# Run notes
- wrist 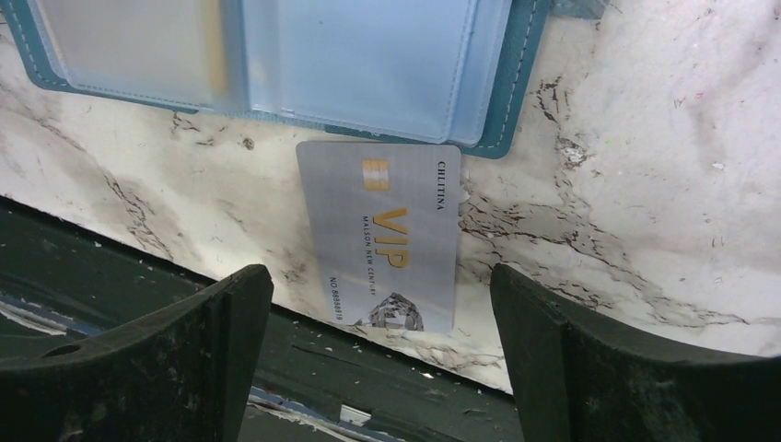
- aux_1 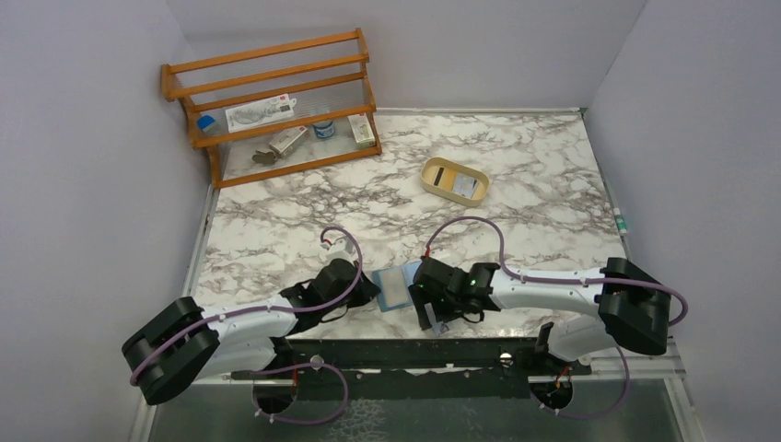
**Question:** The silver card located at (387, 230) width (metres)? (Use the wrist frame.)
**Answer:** 0.056

